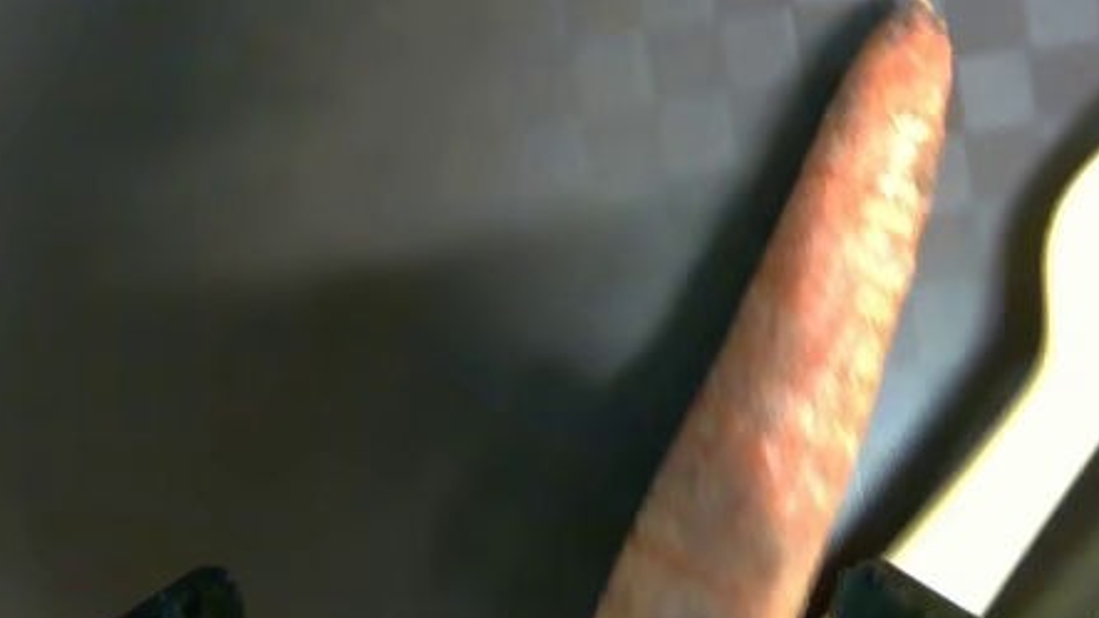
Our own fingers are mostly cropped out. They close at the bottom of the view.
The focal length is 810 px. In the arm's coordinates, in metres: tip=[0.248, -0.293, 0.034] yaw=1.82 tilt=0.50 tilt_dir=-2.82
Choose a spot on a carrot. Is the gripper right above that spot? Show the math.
Carrot: at (708, 591)
Where the gripper would land: (540, 530)
Error right in the image ≈ 0.024 m
Error up in the image ≈ -0.003 m
Image right, in the arm's axes = (cos(yaw), sin(yaw)) = (cos(1.82), sin(1.82)) = (-0.247, 0.969)
Image up, in the arm's axes = (-sin(yaw), cos(yaw)) = (-0.969, -0.247)
Move = error right × image right + error up × image up = 0.024 × (-0.247, 0.969) + (-0.003) × (-0.969, -0.247) = (-0.003, 0.024) m
New position = tip + move = (0.248, -0.293) + (-0.003, 0.024) = (0.245, -0.269) m
Distance to move = √((-0.003)² + 0.024²) = 0.024 m
Lined up (within 0.02 m)? 0.024 ≥ 0.02, so no
